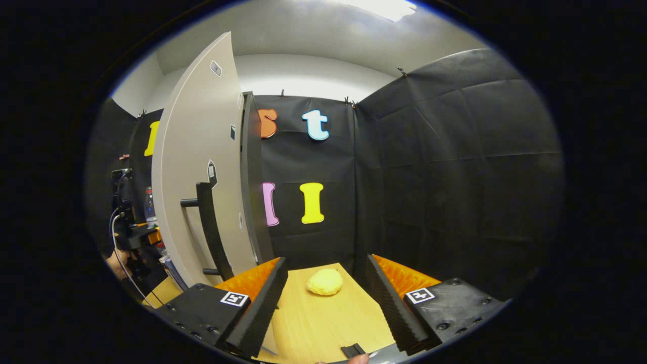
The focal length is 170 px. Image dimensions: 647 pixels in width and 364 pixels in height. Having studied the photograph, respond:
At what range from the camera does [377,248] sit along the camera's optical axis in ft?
2.821

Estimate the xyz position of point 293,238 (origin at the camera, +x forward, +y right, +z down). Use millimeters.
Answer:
(924, -184, 366)

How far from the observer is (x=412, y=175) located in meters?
0.641

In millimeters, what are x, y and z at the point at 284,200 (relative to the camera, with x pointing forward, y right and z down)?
(912, -230, 97)

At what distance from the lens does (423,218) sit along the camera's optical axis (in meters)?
0.585

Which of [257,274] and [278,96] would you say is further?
[278,96]

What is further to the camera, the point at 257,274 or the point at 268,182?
the point at 268,182

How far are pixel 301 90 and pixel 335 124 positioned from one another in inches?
15.99

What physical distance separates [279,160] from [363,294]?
0.871 meters

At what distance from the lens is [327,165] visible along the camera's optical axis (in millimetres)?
998

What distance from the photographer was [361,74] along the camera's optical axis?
1248 mm

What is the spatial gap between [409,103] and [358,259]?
3.694ft

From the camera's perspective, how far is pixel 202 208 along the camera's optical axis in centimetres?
10.3

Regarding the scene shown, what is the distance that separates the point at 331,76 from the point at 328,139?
766 mm

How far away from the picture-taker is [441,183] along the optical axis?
0.506 m

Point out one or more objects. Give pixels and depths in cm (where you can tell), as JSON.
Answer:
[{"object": "yellow coaster", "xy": [324, 281], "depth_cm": 52.4}, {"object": "counter", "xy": [328, 323]}]

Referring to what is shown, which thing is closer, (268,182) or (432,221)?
(432,221)

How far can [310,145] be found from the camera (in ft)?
3.163
